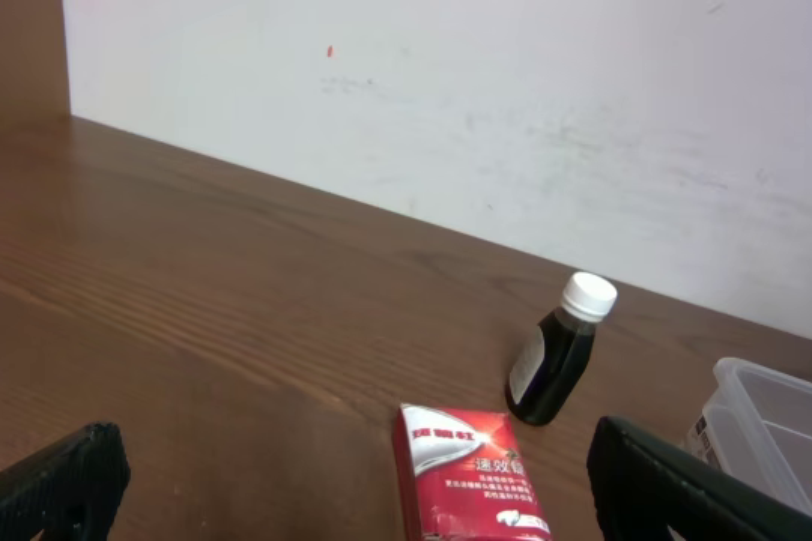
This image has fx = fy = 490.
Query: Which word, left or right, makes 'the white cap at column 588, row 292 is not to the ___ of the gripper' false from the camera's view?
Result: right
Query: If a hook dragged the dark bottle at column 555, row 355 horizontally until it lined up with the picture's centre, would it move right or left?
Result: left
